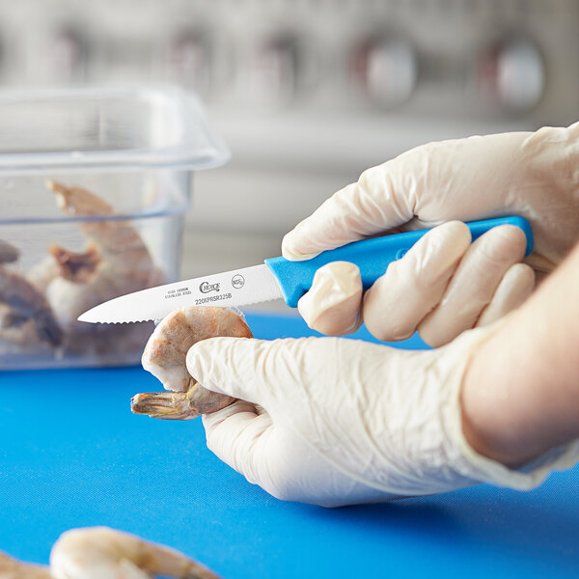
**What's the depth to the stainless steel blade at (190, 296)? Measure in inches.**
Looks like 19.4 in.

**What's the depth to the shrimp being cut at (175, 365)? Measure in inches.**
Looks like 18.6 in.

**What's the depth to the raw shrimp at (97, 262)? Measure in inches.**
Looks like 23.2 in.

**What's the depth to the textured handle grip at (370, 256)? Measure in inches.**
Looks like 18.7 in.

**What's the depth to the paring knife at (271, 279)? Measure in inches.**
Looks like 19.3 in.

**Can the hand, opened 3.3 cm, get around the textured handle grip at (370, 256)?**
Yes.

